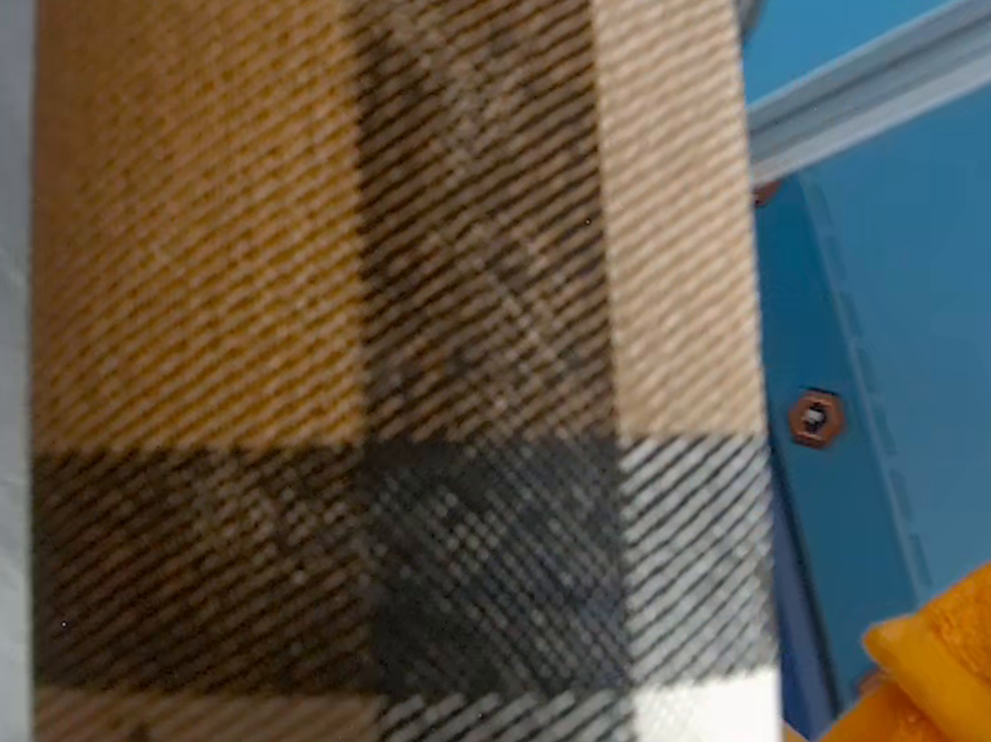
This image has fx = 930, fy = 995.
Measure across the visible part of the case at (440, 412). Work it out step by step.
Real size ≈ 5.7 cm
Opposite edges: (32, 412), (763, 412)
Size in pixels = 763 - 32 = 731 px
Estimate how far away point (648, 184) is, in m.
0.071
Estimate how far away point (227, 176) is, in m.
0.066
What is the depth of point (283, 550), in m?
0.063
